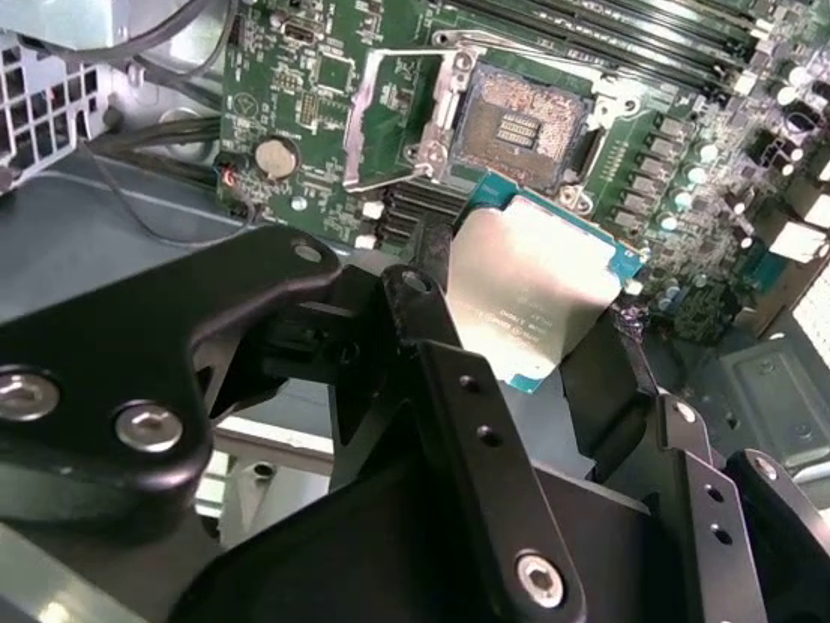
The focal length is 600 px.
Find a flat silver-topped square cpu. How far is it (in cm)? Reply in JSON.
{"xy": [526, 275], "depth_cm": 14.3}
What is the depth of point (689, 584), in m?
0.074
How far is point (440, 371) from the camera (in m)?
0.086
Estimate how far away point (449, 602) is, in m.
0.064
